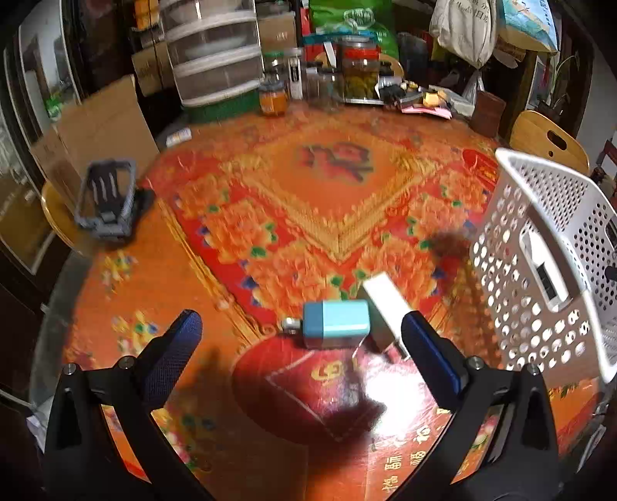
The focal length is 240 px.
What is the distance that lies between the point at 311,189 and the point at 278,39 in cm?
80.2

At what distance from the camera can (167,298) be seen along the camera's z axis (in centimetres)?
22.5

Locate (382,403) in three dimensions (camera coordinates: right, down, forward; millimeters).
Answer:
(65, 130, 151)

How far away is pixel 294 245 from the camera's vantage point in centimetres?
25.9

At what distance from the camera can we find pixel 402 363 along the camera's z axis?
0.17m

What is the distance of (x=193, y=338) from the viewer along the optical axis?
9.9cm

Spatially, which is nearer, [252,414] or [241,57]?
[252,414]

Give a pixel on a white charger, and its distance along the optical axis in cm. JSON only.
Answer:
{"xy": [386, 307], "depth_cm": 15.2}

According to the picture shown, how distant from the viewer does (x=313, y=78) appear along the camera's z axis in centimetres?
46.1

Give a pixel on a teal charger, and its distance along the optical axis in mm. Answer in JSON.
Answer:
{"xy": [335, 323], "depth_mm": 154}

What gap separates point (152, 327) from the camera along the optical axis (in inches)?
7.99

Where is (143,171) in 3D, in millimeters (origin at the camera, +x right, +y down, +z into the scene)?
(-324, -146, 392)

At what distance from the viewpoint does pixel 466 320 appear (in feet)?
0.60

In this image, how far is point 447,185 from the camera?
31.0 cm

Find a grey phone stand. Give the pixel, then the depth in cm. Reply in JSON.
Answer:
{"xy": [106, 200], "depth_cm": 26.0}

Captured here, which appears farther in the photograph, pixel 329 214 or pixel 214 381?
pixel 329 214

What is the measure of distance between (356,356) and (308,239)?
13.5 cm

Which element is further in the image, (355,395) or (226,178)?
(226,178)

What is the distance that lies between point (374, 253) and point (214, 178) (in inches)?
10.57

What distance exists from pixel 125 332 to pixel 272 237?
209 millimetres
